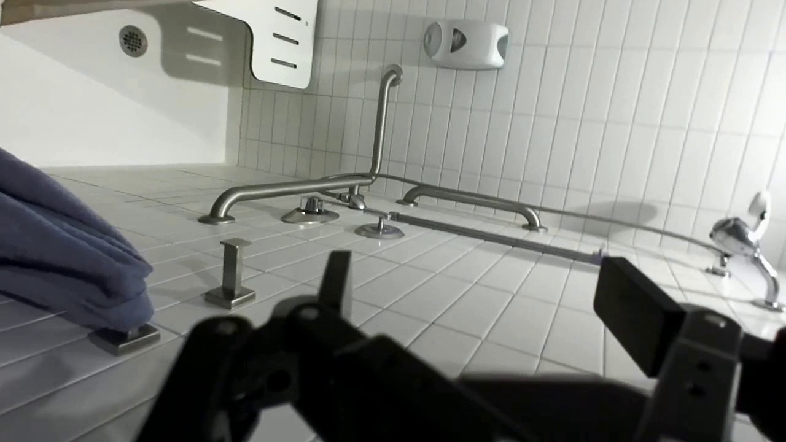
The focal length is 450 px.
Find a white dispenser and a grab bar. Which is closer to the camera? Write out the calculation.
White dispenser: pixel (465, 43), depth ≈ 139.8 cm
Grab bar: pixel (238, 194), depth ≈ 106.4 cm
Compare the depths: 106.4 < 139.8
Closer to the camera: grab bar
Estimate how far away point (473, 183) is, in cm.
150.5
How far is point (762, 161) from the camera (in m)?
1.14
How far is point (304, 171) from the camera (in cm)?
181.9
